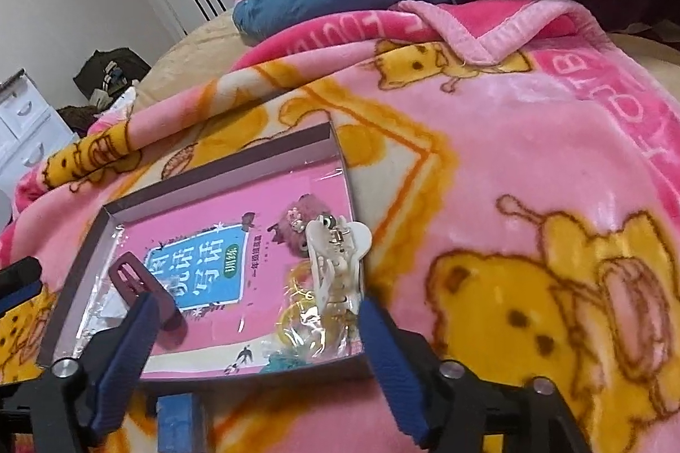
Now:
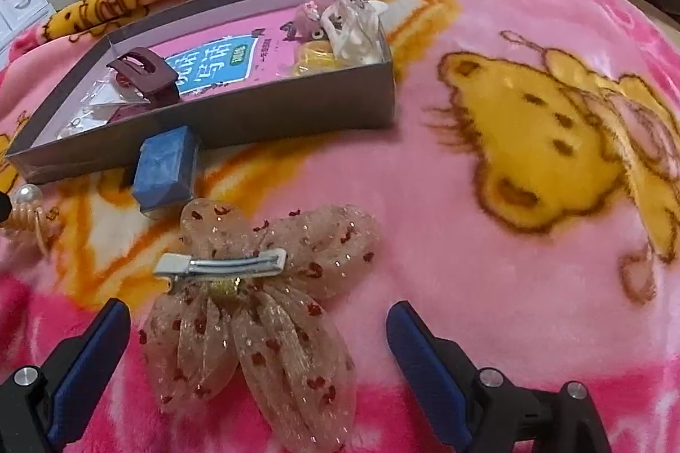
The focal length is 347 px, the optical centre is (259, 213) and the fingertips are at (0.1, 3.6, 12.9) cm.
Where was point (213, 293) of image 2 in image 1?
out of view
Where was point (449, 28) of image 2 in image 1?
[443, 208]
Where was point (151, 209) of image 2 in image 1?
out of view
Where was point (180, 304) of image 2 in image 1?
out of view
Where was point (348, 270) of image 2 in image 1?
out of view
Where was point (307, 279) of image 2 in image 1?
out of view
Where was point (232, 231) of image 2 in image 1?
out of view
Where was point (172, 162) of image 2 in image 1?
[185, 432]
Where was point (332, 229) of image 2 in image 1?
out of view
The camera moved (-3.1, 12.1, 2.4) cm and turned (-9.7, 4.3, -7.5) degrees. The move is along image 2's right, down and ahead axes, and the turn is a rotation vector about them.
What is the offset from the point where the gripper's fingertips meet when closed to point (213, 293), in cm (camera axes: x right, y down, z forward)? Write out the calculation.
Same point in image 1: out of view, so can't triangulate
Estimated depth: about 11.1 cm
Right of the camera = (x - centre x) * depth / focal length = (213 - 259) * 11.1 / 347 = -1.5 cm
Down from the camera = (y - centre y) * depth / focal length = (293 - 213) * 11.1 / 347 = 2.6 cm
Offset = (right, down, depth) - fingertips = (-1.5, 2.6, 11.1) - (0.1, 3.6, 12.9) = (-1.6, -1.0, -1.8) cm
Between the fingers? maybe
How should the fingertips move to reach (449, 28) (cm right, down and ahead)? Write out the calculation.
Same point in image 1: (443, 208)
Lens distortion: too large to triangulate
Estimated depth: about 21.9 cm
Right of the camera: about 15.3 cm
Down from the camera: about -14.9 cm
Offset = (right, down, depth) - fingertips = (15.3, -14.9, 21.9) - (0.1, 3.6, 12.9) = (15.2, -18.5, 9.0) cm
Between the fingers? no
